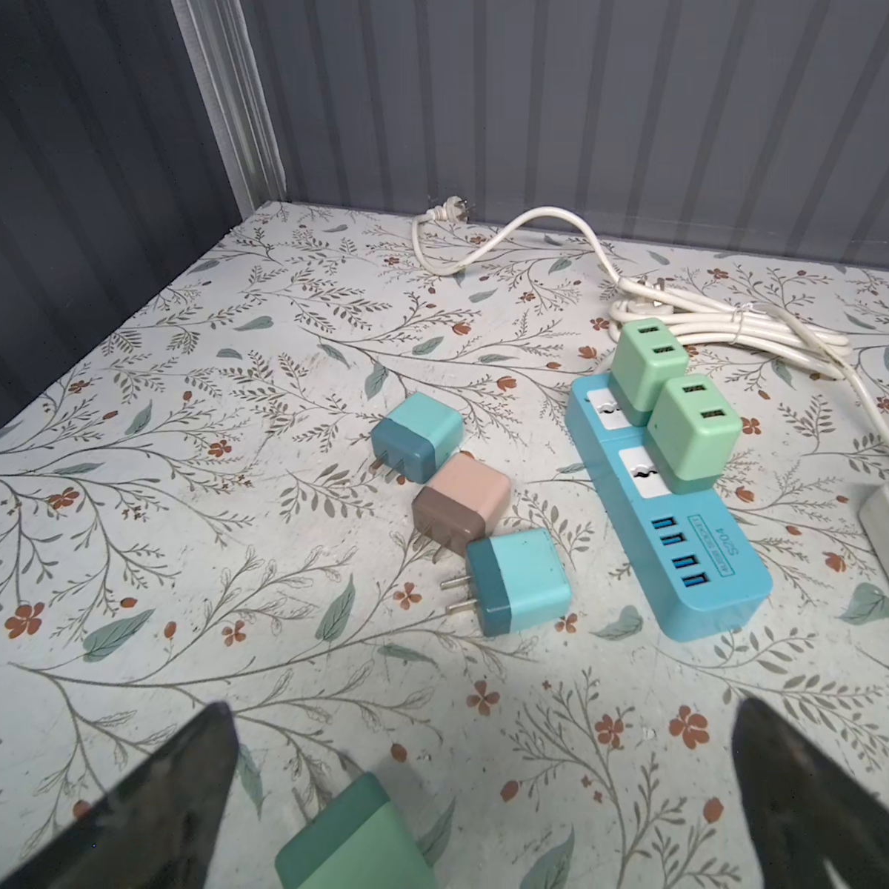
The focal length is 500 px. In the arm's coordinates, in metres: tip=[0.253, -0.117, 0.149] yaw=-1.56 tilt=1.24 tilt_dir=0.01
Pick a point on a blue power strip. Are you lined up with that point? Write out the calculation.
Blue power strip: at (671, 524)
Going straight down, the gripper lands at: (475, 853)
Offset right in the picture ≈ 0.102 m
Offset up in the picture ≈ 0.124 m
Picture right, in the arm's axes = (cos(yaw), sin(yaw)) = (cos(-1.56), sin(-1.56)) = (0.011, -1.000)
Picture up, in the arm's axes = (-sin(yaw), cos(yaw)) = (1.000, 0.011)
Move = offset right · picture right + offset up · picture up = 0.102 · (0.011, -1.000) + 0.124 · (1.000, 0.011) = (0.125, -0.101) m
Goal = tip + move = (0.253, -0.117) + (0.125, -0.101) = (0.378, -0.218) m
Length of the move = √(0.125² + (-0.101)²) = 0.161 m
Lined up (within 0.02 m)? 0.161 ≥ 0.02, so no
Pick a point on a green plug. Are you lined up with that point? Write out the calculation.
Green plug: at (356, 838)
Going straight down, the gripper lands at: (475, 853)
Offset right in the picture ≈ -0.042 m
Offset up in the picture ≈ 0.001 m
Picture right, in the arm's axes = (cos(yaw), sin(yaw)) = (cos(-1.56), sin(-1.56)) = (0.011, -1.000)
Picture up, in the arm's axes = (-sin(yaw), cos(yaw)) = (1.000, 0.011)
Move = offset right · picture right + offset up · picture up = -0.042 · (0.011, -1.000) + 0.001 · (1.000, 0.011) = (0.001, 0.042) m
Goal = tip + move = (0.253, -0.117) + (0.001, 0.042) = (0.254, -0.075) m
Length of the move = √(0.001² + 0.042²) = 0.042 m
Lined up (within 0.02 m)? 0.042 ≥ 0.02, so no
